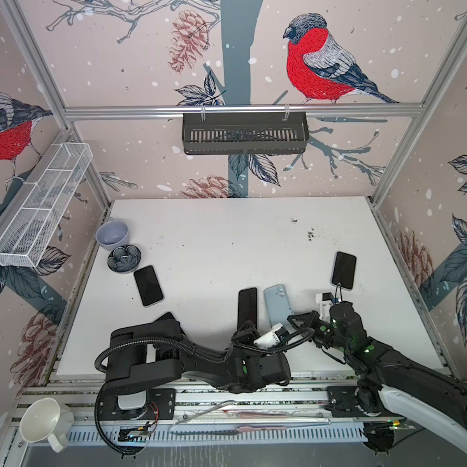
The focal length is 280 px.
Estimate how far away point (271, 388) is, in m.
0.78
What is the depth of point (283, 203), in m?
1.24
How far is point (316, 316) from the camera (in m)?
0.77
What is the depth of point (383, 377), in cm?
59.6
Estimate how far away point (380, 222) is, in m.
1.23
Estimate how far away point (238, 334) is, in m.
0.75
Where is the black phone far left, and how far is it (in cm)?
(151, 292), 95.8 cm
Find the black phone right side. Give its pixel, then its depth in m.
(346, 266), 1.035 m
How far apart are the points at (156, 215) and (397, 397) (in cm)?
100.1
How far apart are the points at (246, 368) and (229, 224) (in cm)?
63.7
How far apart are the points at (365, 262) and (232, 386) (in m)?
0.70
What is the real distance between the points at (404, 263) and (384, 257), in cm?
9.9
